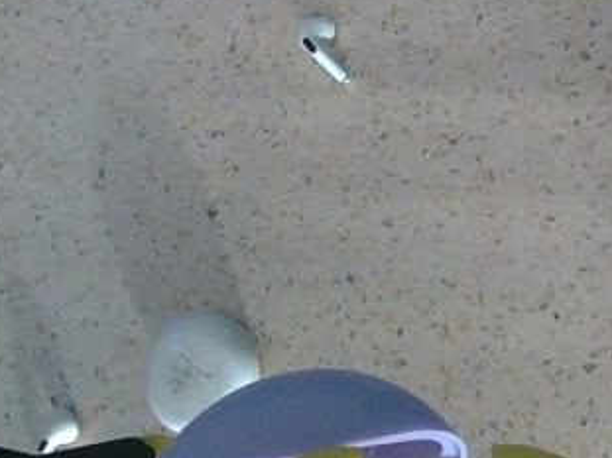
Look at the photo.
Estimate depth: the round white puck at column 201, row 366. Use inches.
In camera coordinates, the round white puck at column 201, row 366 has a depth of 12.2in.
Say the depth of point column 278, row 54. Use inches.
Relative to the camera, point column 278, row 54 sits at a depth of 13.2in.
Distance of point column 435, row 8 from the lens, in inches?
The z-distance from the camera to point column 435, row 8 is 11.9in.
